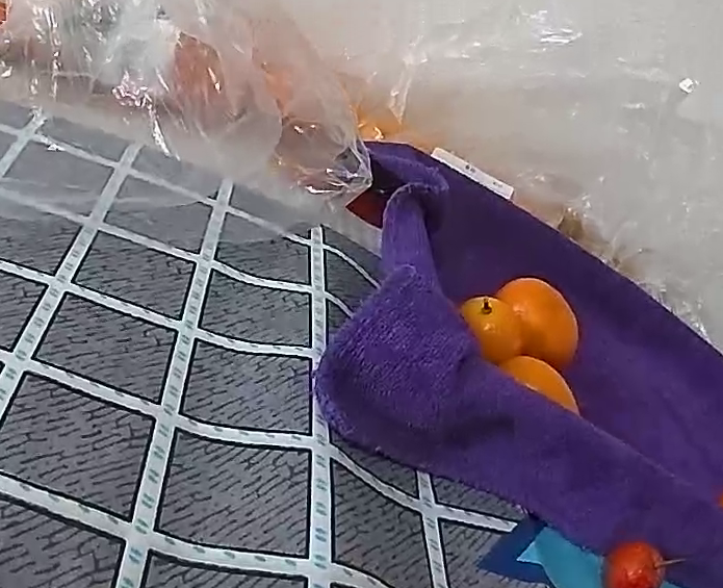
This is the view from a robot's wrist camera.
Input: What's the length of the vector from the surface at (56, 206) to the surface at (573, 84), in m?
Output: 0.374 metres
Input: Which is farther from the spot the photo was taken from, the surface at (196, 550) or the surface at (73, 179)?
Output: the surface at (73, 179)
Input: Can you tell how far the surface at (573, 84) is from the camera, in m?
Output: 0.441 metres
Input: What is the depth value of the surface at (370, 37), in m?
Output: 0.449 metres
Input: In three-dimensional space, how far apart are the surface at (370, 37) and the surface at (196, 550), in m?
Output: 0.405 metres
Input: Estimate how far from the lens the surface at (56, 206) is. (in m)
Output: 0.211 metres
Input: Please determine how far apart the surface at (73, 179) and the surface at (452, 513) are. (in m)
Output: 0.180 metres
